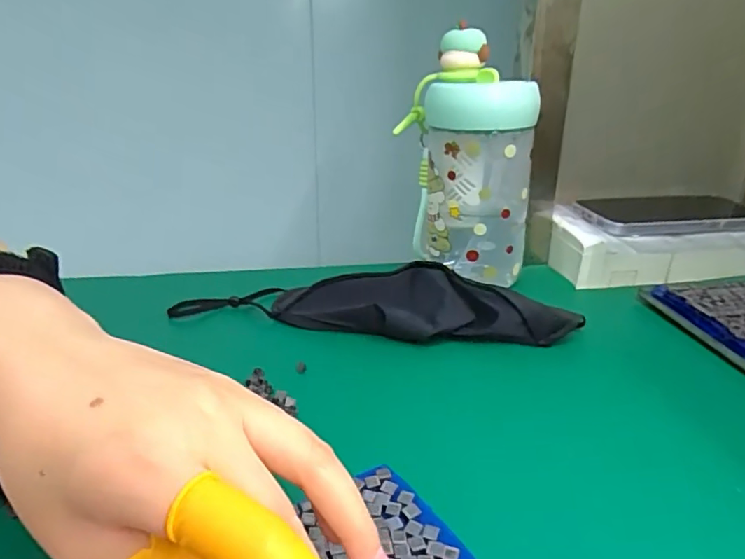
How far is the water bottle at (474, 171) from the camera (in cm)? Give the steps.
Edge pixels: (478, 27), (451, 269)
True size ≈ 19.9 cm
Size in pixels = √((478 − 451)² + (269 − 27)²) = 244 px
Focal length ≈ 530 px
Depth = focal length × true size ÷ size in pixels = 530 × 19.9 ÷ 244 = 43.2 cm
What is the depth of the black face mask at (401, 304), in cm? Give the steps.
Edge pixels: (167, 309), (583, 316)
True size ≈ 30.0 cm
Size in pixels = √((583 − 167)² + (316 − 309)²) = 416 px
Depth = focal length × true size ÷ size in pixels = 530 × 30.0 ÷ 416 = 38.2 cm
